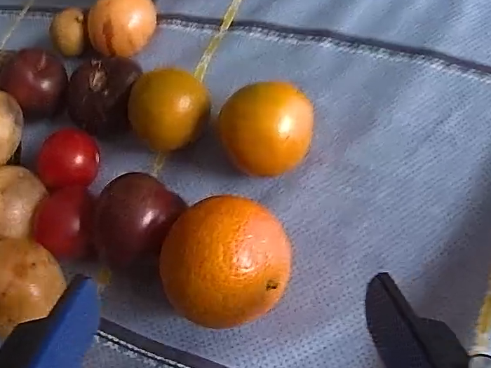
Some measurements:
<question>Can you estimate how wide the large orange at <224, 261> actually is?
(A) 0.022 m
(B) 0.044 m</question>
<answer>(B)</answer>
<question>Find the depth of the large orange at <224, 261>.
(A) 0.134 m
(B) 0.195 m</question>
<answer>(A)</answer>
